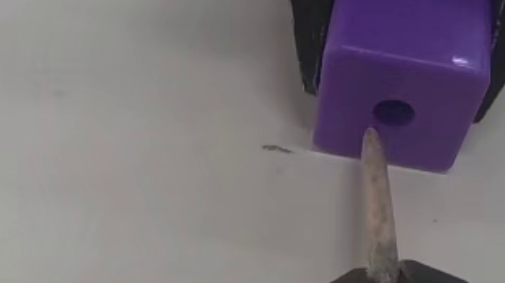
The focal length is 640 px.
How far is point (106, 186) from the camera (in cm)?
12.1
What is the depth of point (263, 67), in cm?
13.9
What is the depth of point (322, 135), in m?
0.124
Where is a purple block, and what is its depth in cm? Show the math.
Location: (405, 60)
Edge pixels: (325, 44), (489, 74)
Span in the image = √((489 − 325)² + (74 − 44)²) = 167 px
True span ≈ 2.9 cm
Depth = focal length × true span / span in the image = 640 × 2.9 / 167 = 11.1 cm
